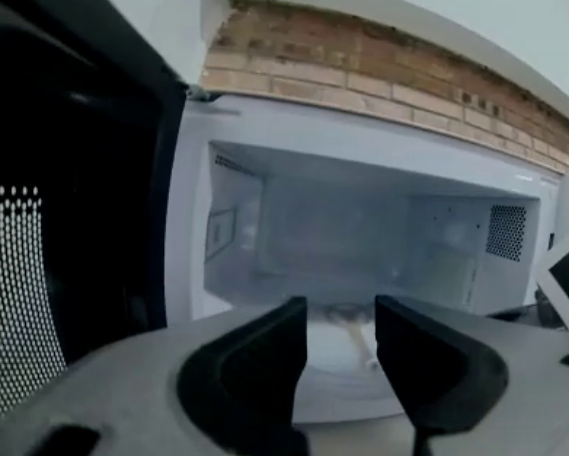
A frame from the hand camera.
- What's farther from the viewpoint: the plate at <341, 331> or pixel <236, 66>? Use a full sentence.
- Measured from the camera, the farther of the plate at <341, 331> and pixel <236, 66> is pixel <236, 66>.
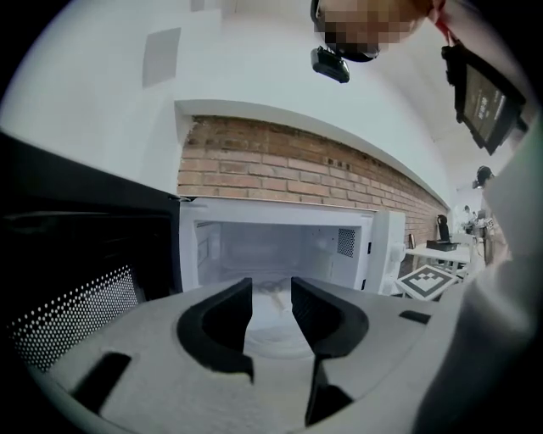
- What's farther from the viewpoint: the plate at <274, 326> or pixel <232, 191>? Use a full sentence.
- Measured from the camera, the farther of the plate at <274, 326> and pixel <232, 191> is pixel <232, 191>.
